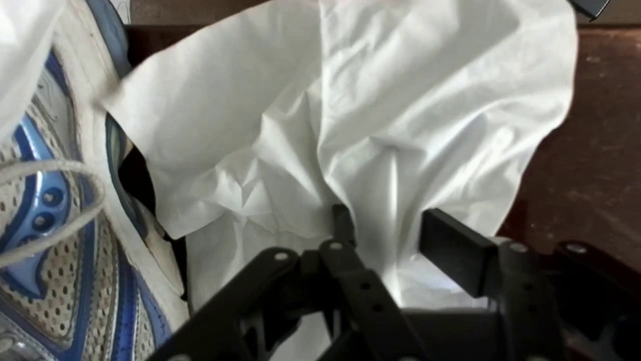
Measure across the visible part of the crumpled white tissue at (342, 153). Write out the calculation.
Real size ≈ 17.0 cm
Endpoints: (144, 156), (533, 152)
Size in the image = sqrt((533 - 144)^2 + (156 - 152)^2) = 389 px
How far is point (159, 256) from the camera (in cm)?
18.5
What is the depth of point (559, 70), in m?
0.134
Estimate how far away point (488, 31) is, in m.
0.131
